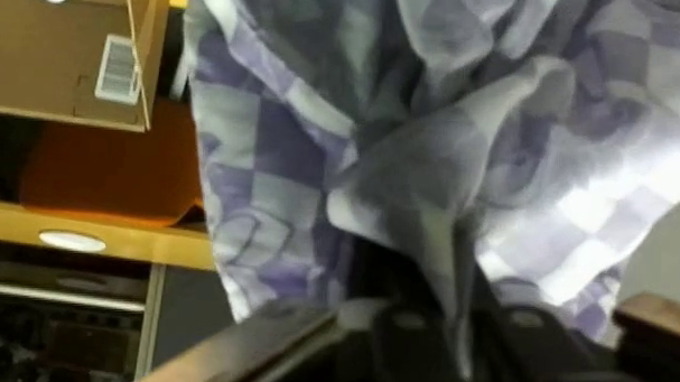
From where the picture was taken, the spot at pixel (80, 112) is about 0.92 meters away.
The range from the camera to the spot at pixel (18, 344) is 3.03 meters.
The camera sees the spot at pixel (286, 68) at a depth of 0.14 meters.
